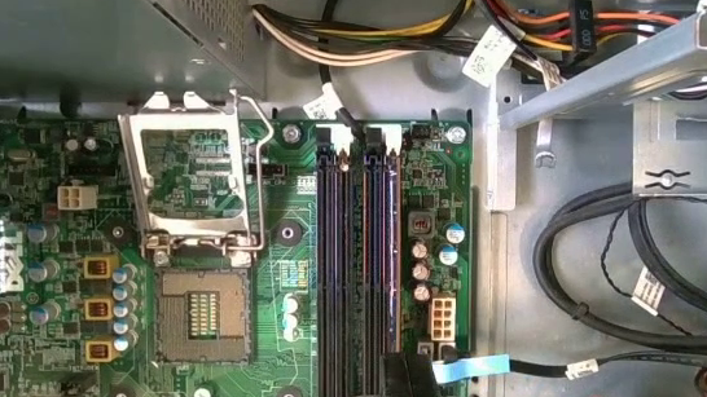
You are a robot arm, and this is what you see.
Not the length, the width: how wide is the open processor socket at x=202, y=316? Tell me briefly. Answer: About 4.0 cm.
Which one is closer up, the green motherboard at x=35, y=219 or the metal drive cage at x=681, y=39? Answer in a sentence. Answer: The closer one is the metal drive cage.
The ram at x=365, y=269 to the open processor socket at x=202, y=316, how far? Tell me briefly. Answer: 7.6 cm or so.
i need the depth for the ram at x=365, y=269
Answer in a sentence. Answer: The ram at x=365, y=269 sits about 22.2 cm away.
